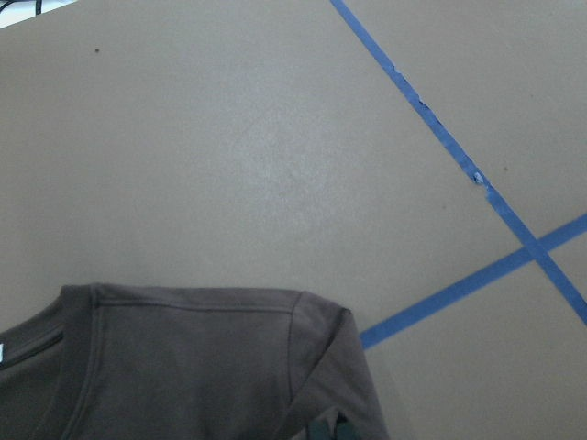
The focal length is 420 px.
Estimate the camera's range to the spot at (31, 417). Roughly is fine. 25cm
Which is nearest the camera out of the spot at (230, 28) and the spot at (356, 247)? the spot at (356, 247)
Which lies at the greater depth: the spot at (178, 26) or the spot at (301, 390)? the spot at (178, 26)
